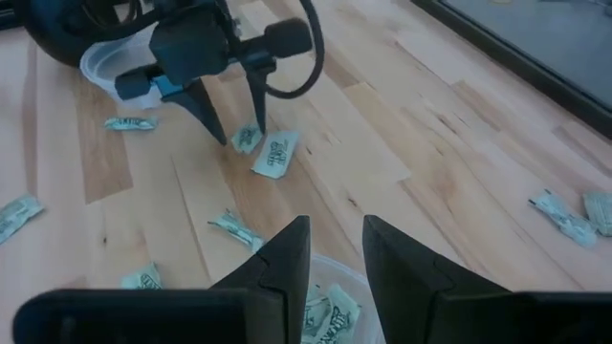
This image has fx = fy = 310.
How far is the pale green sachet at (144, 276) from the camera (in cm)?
25.2
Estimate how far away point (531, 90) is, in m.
0.399
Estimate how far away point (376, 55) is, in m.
0.444
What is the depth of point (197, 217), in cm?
29.8
